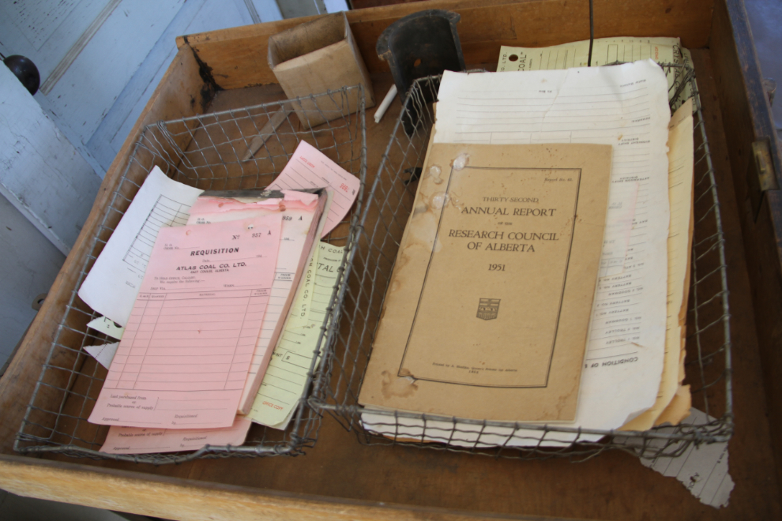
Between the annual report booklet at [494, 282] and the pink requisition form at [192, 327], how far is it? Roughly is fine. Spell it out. two hundred thirty-seven millimetres
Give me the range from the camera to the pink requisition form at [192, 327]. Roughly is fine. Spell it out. four hundred ninety-nine millimetres
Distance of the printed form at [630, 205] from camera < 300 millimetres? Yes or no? no
